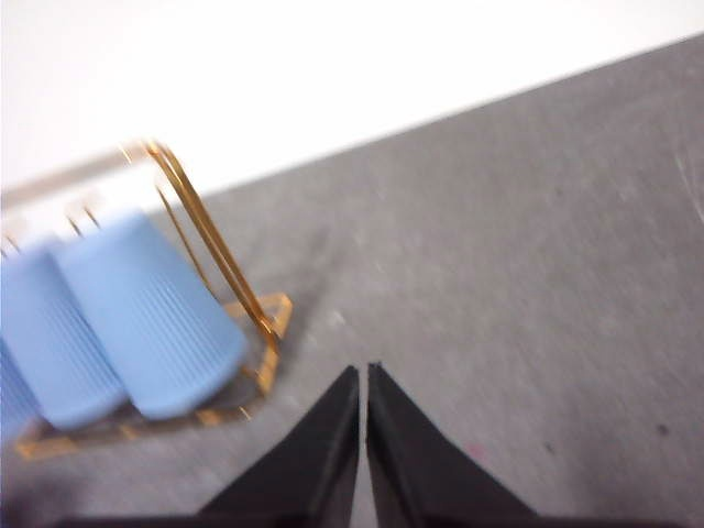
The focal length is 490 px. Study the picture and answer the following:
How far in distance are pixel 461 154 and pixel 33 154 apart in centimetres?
65.6

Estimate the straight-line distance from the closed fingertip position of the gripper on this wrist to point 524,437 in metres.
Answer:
0.166

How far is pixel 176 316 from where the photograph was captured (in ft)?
0.989

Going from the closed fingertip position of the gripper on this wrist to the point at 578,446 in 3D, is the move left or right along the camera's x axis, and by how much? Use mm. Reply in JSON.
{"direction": "right", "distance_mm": 104}

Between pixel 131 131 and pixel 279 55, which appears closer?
pixel 279 55

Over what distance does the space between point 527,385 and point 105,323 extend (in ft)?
0.820

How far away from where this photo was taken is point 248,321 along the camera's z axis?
44.0 centimetres

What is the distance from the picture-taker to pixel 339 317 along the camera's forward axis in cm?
39.9

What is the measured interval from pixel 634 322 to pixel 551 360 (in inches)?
2.06

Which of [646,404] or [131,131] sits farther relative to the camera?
[131,131]

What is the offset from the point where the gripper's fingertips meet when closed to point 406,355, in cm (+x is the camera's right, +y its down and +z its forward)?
(3.0, 3.4, 21.1)

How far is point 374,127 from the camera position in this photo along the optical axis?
701 mm

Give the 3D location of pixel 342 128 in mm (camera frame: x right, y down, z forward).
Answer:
(-26, -192, 706)

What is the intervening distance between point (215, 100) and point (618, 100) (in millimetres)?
514

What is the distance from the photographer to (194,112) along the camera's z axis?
0.715 m

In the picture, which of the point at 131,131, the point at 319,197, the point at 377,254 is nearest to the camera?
the point at 377,254

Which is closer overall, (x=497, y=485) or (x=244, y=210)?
(x=497, y=485)

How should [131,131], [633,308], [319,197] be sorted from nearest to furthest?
1. [633,308]
2. [319,197]
3. [131,131]

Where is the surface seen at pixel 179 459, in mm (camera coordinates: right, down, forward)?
(-121, 132, 334)

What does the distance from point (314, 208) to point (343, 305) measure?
22.0 cm

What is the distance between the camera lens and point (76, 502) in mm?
337

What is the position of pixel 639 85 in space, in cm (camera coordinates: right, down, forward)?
(30.7, -19.5, 54.9)

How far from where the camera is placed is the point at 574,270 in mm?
342

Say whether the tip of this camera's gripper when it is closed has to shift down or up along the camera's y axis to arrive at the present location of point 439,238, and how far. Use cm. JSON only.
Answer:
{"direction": "up", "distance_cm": 5.1}

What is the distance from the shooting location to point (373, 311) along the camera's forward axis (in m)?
0.388

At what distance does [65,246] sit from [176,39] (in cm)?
46.6

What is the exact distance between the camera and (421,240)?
0.448 m
